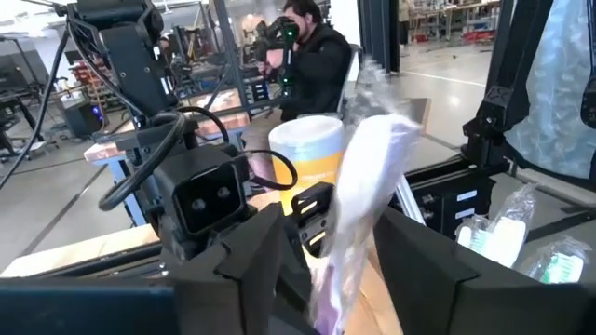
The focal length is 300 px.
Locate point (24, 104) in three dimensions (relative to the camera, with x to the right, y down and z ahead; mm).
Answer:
(-3894, -926, 4215)

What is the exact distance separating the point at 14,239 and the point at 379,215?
3330 millimetres

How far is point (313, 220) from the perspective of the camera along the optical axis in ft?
0.799

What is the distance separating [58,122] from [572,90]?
5983 millimetres

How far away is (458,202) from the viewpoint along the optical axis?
627 mm

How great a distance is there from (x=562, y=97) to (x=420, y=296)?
2.283 m

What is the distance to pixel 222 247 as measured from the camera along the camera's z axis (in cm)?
7.4

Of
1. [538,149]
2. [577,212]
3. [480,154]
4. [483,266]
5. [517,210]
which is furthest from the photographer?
[538,149]

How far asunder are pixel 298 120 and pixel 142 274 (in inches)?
14.82

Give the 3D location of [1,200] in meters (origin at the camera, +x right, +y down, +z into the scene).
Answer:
(-3.275, 0.334, 3.273)

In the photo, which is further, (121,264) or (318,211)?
(121,264)

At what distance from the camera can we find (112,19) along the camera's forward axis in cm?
32.2

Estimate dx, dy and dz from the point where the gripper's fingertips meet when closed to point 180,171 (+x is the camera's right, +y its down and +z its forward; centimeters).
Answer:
(-9.0, -1.8, 9.1)

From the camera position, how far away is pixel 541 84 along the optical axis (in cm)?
181.1

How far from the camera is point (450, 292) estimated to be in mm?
59

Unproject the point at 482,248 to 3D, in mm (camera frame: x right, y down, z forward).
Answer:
(144, 62, 235)

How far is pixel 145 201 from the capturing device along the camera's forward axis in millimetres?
252

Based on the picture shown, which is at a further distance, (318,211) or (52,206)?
(52,206)

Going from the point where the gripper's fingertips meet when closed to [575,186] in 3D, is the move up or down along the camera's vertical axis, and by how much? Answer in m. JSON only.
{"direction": "down", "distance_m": 0.087}

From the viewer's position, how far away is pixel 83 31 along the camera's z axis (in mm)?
319

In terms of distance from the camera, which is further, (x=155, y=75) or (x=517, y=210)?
(x=155, y=75)

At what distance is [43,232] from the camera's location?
245.1 centimetres

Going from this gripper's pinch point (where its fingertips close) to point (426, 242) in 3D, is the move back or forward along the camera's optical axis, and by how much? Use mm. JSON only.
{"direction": "back", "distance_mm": 35}

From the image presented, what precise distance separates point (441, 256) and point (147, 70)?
339 millimetres

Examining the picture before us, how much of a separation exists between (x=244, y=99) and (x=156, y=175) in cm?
150.8

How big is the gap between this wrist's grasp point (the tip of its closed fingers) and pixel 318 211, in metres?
0.138

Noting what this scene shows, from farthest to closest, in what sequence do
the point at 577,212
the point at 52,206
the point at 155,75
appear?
the point at 52,206, the point at 577,212, the point at 155,75
